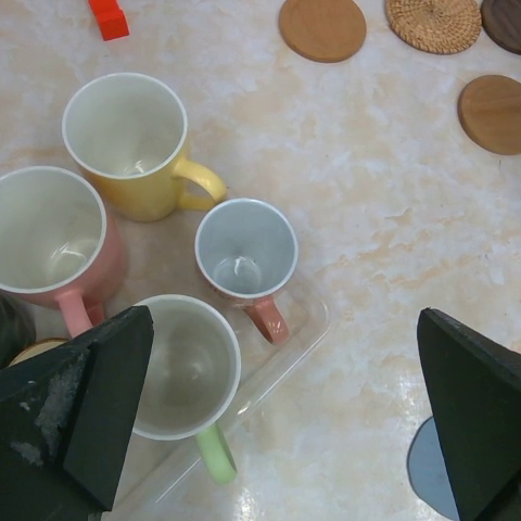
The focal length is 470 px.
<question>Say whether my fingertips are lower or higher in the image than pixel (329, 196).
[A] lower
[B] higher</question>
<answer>A</answer>
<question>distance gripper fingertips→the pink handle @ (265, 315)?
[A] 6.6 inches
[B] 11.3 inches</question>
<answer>A</answer>
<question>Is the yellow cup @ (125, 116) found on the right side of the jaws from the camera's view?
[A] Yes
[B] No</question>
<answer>B</answer>
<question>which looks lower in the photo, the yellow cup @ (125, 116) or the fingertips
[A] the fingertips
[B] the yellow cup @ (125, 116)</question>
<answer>A</answer>
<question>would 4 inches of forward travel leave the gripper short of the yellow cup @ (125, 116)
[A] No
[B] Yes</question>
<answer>B</answer>
